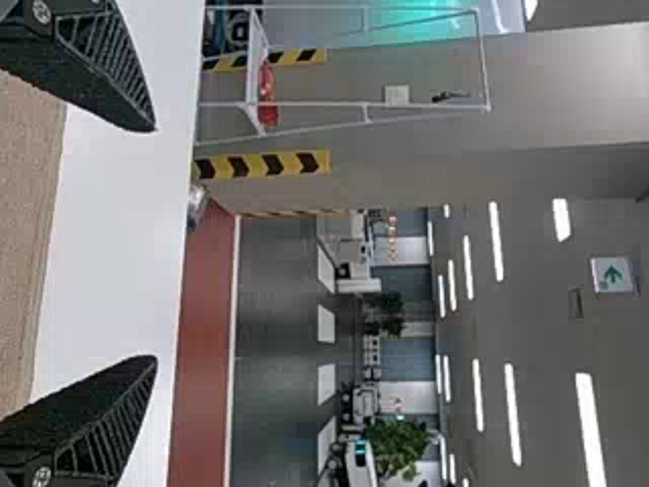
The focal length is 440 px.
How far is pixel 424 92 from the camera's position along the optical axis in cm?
228.2

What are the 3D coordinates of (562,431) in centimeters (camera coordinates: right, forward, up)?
(228.7, 416.7, -180.1)

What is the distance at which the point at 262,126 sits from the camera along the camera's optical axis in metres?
2.258

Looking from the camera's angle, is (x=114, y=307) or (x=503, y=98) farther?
(x=503, y=98)

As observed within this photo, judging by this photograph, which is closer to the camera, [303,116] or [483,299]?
[303,116]

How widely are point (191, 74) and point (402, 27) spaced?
2.039 m

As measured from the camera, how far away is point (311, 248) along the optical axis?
6.454 meters

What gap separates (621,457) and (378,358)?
11.339m

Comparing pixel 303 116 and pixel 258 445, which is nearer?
pixel 303 116

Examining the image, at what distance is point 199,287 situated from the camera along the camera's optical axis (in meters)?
2.658

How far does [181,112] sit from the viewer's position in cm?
62.7

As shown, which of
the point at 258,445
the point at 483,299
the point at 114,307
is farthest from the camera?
the point at 483,299

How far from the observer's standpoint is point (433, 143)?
2.202 m

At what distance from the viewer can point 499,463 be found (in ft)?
21.870

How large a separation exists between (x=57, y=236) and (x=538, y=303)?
5.146 meters

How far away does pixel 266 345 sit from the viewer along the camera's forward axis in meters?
3.985

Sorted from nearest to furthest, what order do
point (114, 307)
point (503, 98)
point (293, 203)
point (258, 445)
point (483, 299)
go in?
point (114, 307) → point (503, 98) → point (293, 203) → point (258, 445) → point (483, 299)

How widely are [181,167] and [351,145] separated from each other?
1729 millimetres

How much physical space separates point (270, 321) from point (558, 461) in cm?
317.8

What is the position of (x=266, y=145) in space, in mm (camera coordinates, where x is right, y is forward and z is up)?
(-303, 2318, 518)

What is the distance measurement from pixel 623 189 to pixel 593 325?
1.363 meters

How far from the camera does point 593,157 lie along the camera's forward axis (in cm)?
219.3

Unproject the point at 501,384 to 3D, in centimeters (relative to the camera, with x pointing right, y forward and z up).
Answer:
(261.6, 643.5, -207.7)
